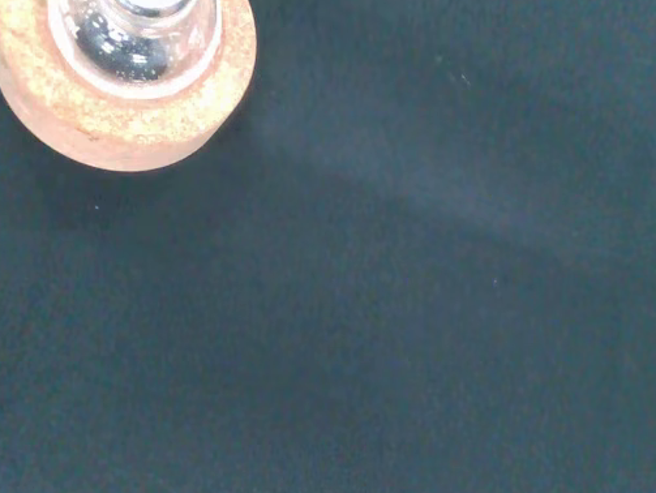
Estimate the distance between the camera and the flask at [134, 29]. (in centimeters) Leave out the unit.
=> 23.2
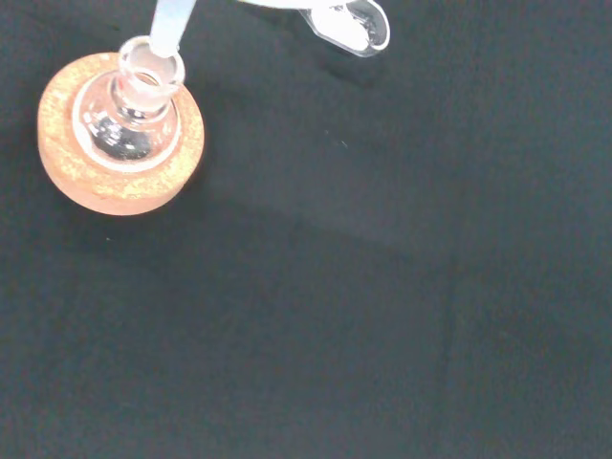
Estimate the distance between the camera and the spot at pixel [460, 393]. (in centimeters) Leave out the unit.
=> 37.8
